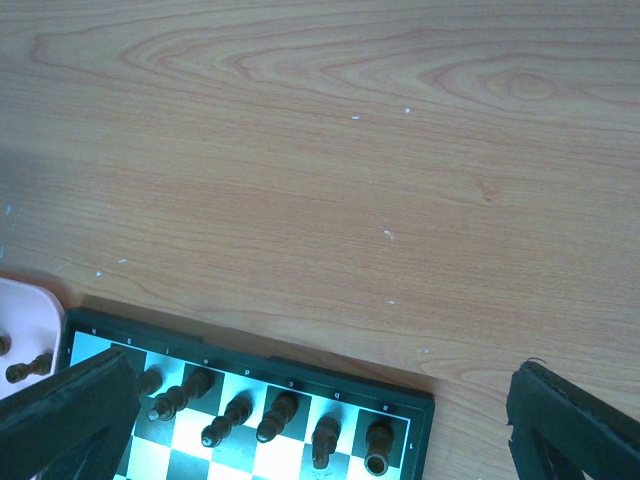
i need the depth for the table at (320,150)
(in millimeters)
278
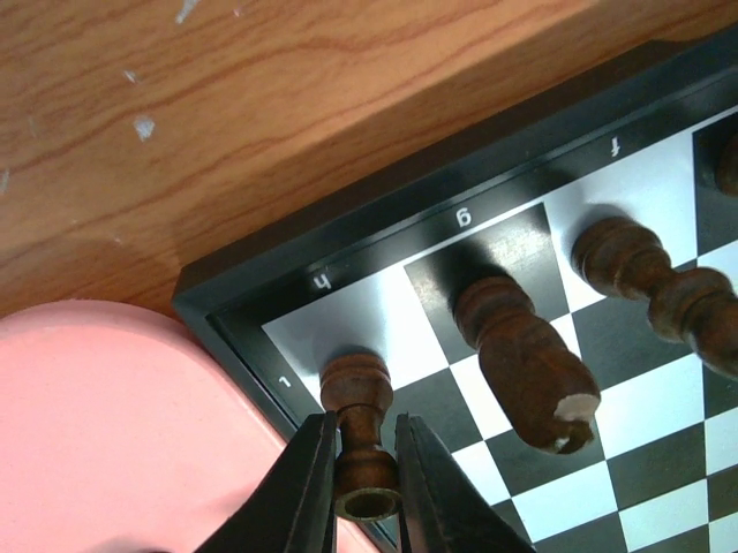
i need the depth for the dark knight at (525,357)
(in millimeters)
78
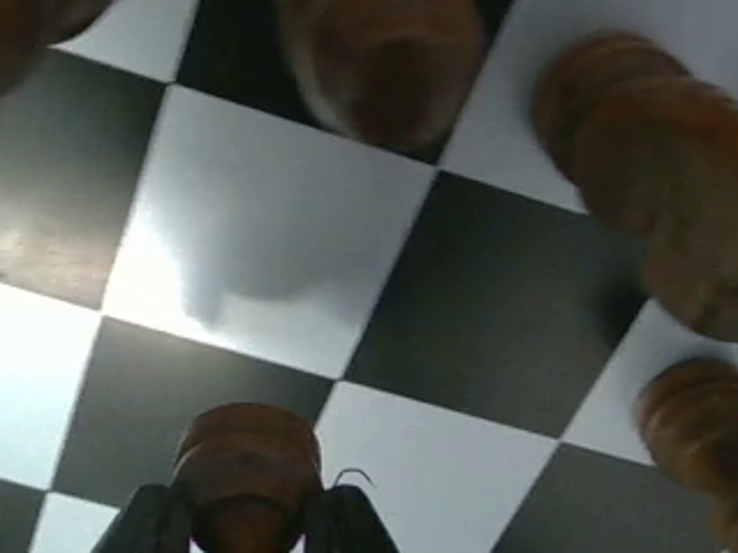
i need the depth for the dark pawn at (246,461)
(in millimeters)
88
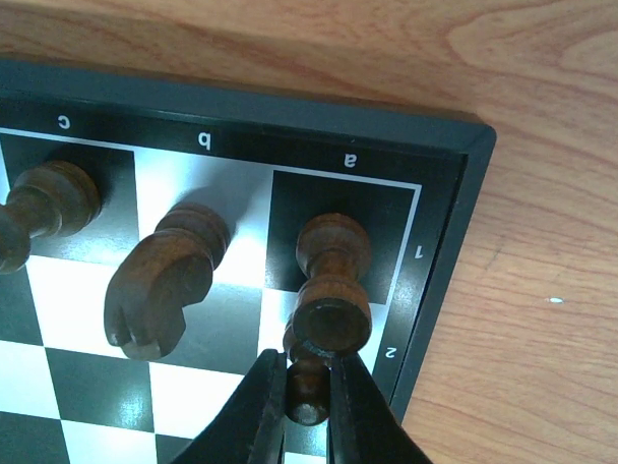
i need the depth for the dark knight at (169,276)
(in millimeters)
69
